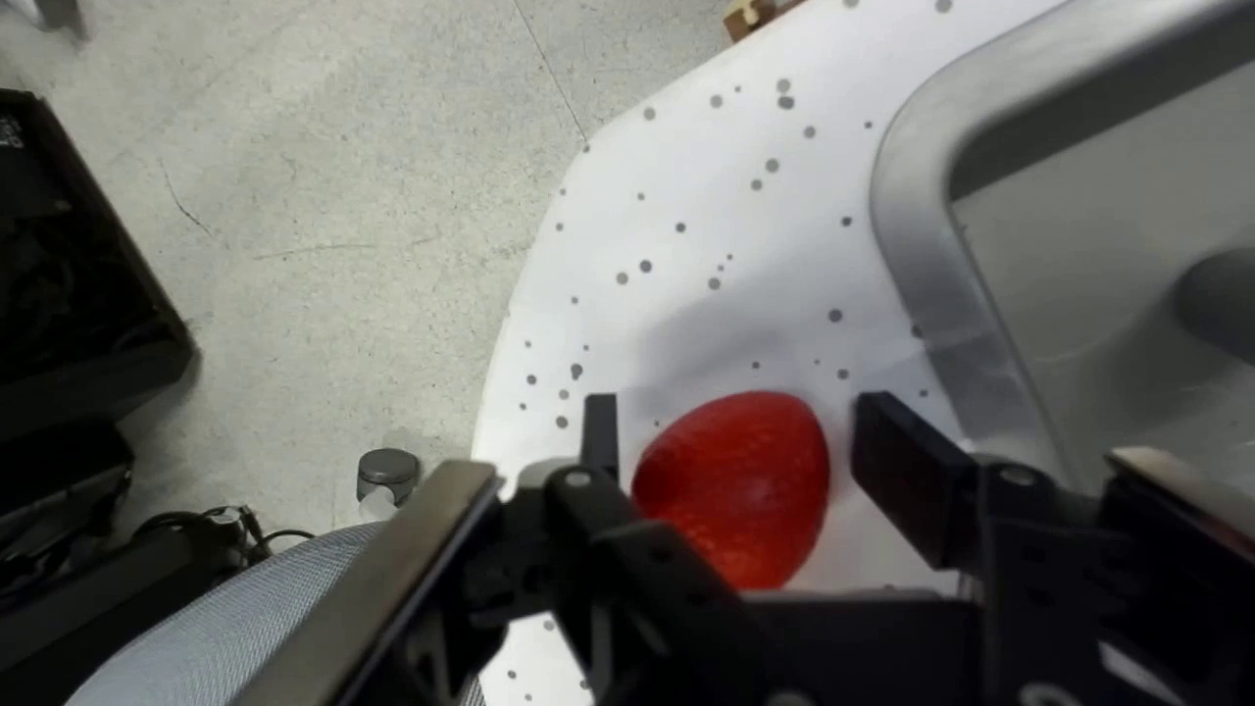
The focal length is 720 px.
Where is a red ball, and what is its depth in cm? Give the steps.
Location: (739, 470)
Endpoints: (679, 419), (817, 536)
Span in the image = sqrt((817 - 679)**2 + (536 - 419)**2) = 181 px
Actual span ~ 4.1 cm
Depth = focal length * actual span / span in the image = 720 * 4.1 / 181 = 16.3 cm
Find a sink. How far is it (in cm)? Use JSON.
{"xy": [912, 235], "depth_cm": 15.5}
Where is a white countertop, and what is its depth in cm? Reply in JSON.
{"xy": [686, 294], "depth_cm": 17.6}
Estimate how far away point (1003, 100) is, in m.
0.146
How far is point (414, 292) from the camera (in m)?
0.844
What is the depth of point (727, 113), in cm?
16.1
